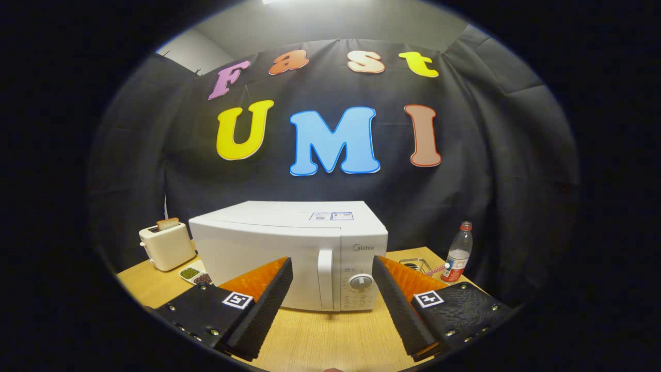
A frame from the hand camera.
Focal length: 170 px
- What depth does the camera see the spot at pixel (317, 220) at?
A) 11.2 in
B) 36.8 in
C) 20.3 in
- A
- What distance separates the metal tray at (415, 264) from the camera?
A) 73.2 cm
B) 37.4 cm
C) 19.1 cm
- B
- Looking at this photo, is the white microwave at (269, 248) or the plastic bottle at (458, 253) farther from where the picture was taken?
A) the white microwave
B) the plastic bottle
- B
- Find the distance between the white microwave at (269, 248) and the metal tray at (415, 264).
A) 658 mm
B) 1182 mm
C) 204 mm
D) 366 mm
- D
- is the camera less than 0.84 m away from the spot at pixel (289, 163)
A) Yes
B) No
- A
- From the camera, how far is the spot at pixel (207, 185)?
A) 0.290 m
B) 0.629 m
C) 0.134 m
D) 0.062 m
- B
